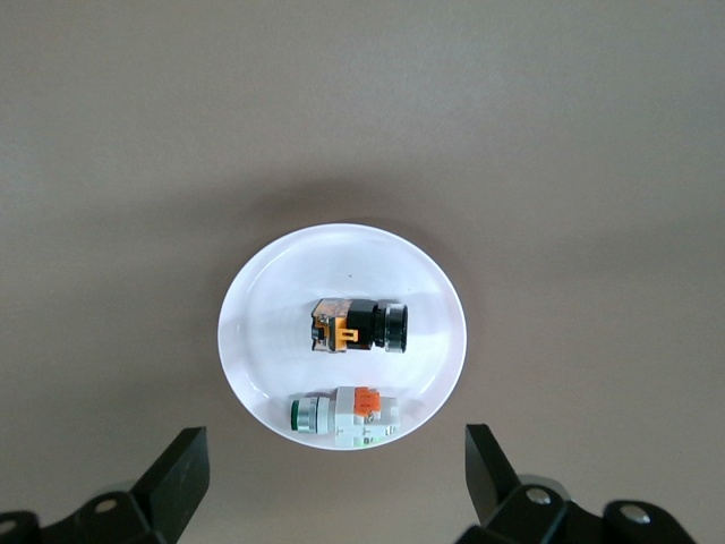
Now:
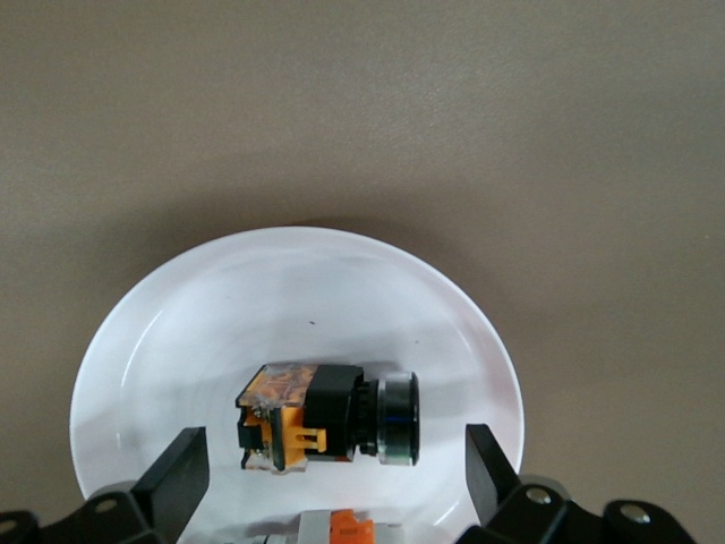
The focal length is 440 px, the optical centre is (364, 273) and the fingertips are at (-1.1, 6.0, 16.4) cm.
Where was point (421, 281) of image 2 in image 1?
[413, 256]
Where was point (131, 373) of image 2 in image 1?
[249, 299]
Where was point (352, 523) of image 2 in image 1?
[367, 393]
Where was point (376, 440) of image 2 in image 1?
[384, 338]
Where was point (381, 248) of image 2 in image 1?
[391, 237]
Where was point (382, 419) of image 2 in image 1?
[387, 328]
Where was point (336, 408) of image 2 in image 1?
[363, 319]
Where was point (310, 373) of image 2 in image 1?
[349, 303]
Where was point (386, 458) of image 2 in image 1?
[389, 348]
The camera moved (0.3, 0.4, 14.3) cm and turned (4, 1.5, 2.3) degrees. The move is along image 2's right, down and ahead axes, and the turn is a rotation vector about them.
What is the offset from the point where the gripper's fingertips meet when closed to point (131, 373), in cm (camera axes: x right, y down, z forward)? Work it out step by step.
Match in image 1: (249, 299)
Lens distortion: small
Without the rotation = (249, 299) rotated by (-4, -1.5, -2.3) degrees = (238, 335)
Parallax in x = 238 - 131 = 107 px
Pixels from centre = 238 - 364 = -126 px
Depth = (focal length * move right - pixels from centre * move ahead) / parallax = (440 * 0.3 - (-126) * 14.3) / 107 = (132 - (-1801.8)) / 107 = 1933.8 / 107 = 18.1 cm
Right of the camera = (x - centre x) * depth / focal length = (131 - 364) * 18.1 / 440 = -9.6 cm
Down from the camera = (y - centre y) * depth / focal length = (373 - 273) * 18.1 / 440 = 4.1 cm
From the fingertips = (right, down, depth) - fingertips = (-9.6, 4.1, 18.1) - (-1.1, 6.0, 16.4) = (-8.5, -1.9, 1.7) cm
Would the fingertips close on that exact spot? no
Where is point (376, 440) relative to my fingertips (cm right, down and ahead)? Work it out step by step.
Match in image 1: (384, 338)
Lens distortion: small
Without the rotation = (384, 338) rotated by (-4, -1.5, -2.3) degrees = (376, 369)
Parallax in y = 369 - 440 = -71 px
Pixels from centre = 369 - 273 = 96 px
Depth = (focal length * move down - pixels from centre * move ahead) / parallax = (440 * 0.4 - 96 * 14.3) / (-71) = (176 - 1372.8) / (-71) = -1196.8 / (-71) = 16.9 cm
Right of the camera = (x - centre x) * depth / focal length = (376 - 364) * 16.9 / 440 = 0.5 cm
Down from the camera = (y - centre y) * depth / focal length = (440 - 273) * 16.9 / 440 = 6.4 cm
From the fingertips = (right, down, depth) - fingertips = (0.5, 6.4, 16.9) - (-1.1, 6.0, 16.4) = (1.6, 0.4, 0.5) cm
Would the fingertips close on that exact spot? yes
